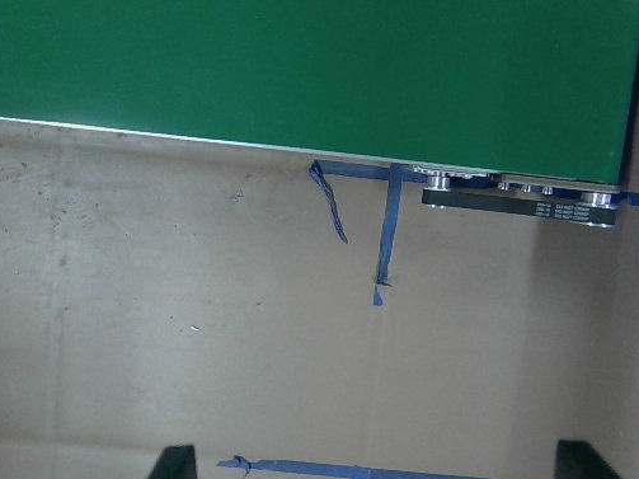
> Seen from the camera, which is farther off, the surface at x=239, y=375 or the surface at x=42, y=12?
the surface at x=239, y=375
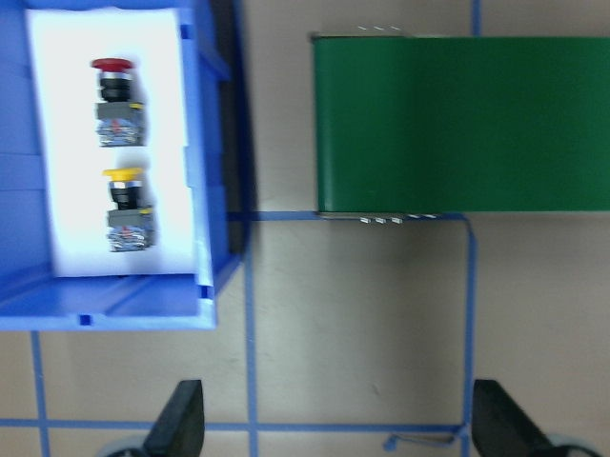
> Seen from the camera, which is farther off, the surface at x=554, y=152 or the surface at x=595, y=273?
the surface at x=595, y=273
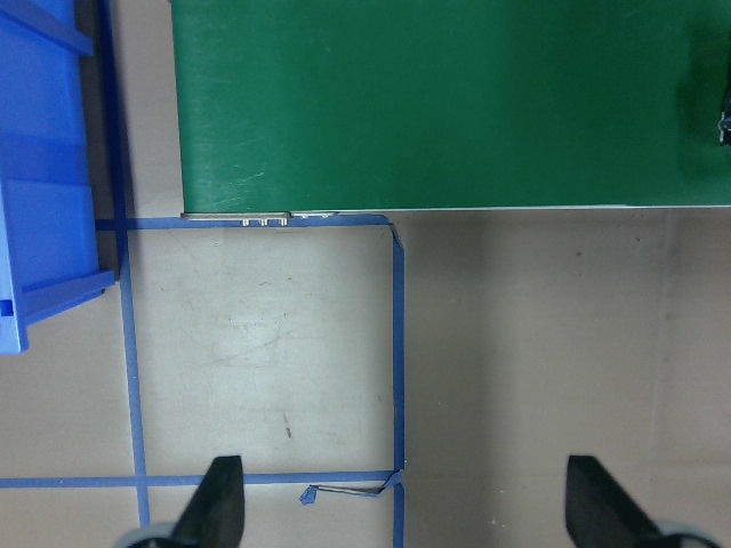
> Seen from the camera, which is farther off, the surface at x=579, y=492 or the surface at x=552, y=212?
the surface at x=552, y=212
